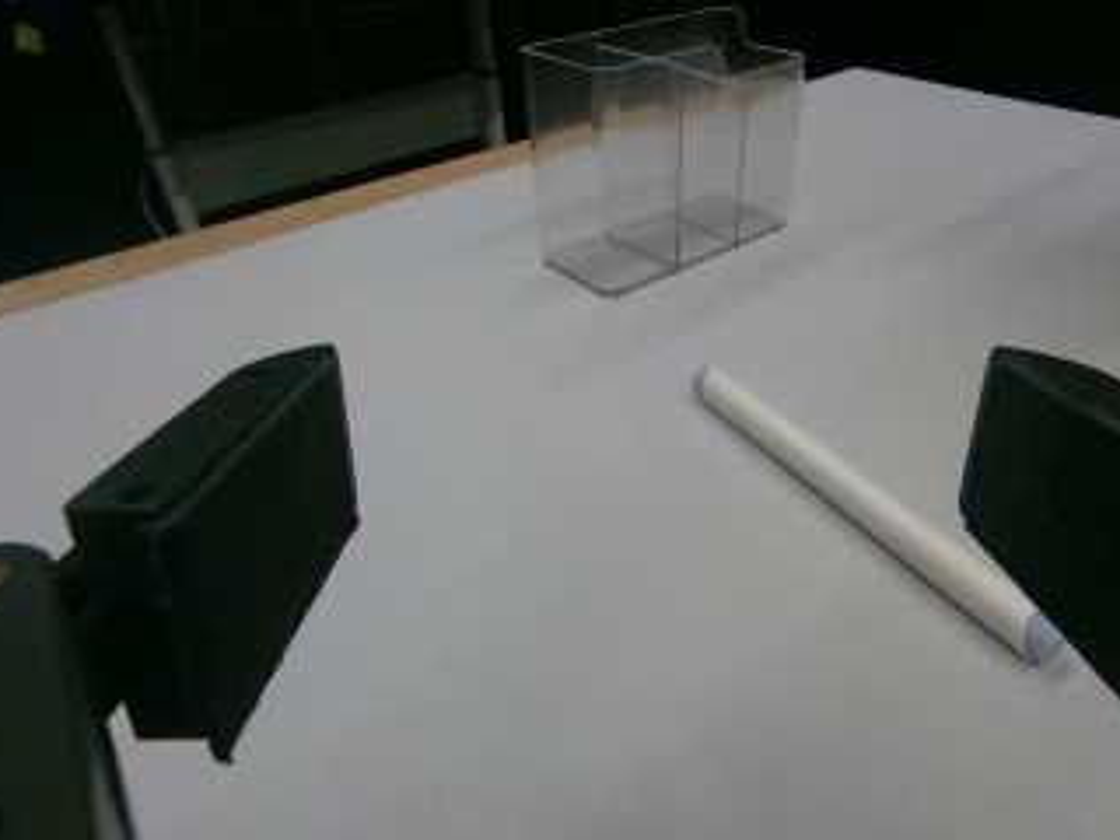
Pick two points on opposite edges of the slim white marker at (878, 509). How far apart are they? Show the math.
Physical size: about 14.2 cm
Endpoints: (705, 372), (1056, 650)
Size in the image = sqrt((1056 - 705)^2 + (650 - 372)^2) = 448 px
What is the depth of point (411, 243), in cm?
42.5
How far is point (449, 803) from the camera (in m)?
0.17
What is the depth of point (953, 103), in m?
0.58
